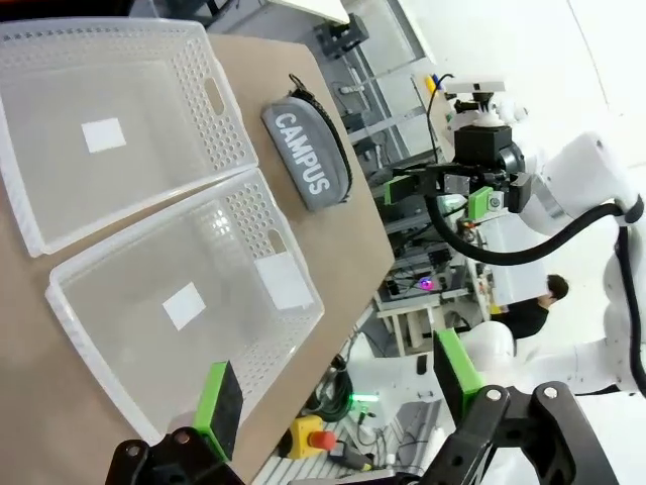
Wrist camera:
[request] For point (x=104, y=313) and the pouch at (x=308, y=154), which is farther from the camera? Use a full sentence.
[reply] Between point (x=104, y=313) and the pouch at (x=308, y=154), the object deeper in the scene is the pouch at (x=308, y=154).
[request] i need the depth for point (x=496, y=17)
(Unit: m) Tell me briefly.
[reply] Point (x=496, y=17) has a depth from the camera of 2.717 meters.
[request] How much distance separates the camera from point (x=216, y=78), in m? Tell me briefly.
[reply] Measured from the camera, point (x=216, y=78) is 0.413 meters away.
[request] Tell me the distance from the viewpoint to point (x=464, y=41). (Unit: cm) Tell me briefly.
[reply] The distance from the camera to point (x=464, y=41) is 296.6 centimeters.
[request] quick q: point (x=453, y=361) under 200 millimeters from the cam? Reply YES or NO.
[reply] YES
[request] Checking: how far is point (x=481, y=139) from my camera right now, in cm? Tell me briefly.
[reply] Measured from the camera, point (x=481, y=139) is 38.0 centimeters away.
